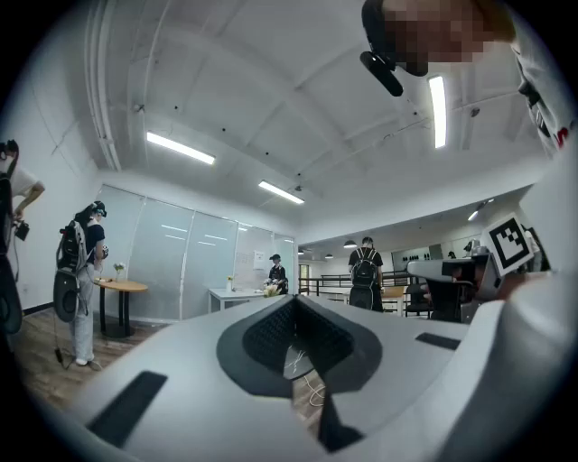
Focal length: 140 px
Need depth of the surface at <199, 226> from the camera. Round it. 262 cm
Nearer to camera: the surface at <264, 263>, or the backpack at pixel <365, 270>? the backpack at pixel <365, 270>
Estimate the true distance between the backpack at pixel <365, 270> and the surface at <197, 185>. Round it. 377 cm
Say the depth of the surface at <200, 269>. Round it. 246 cm
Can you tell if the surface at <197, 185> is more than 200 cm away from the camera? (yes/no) yes
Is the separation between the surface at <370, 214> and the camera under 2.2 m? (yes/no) no
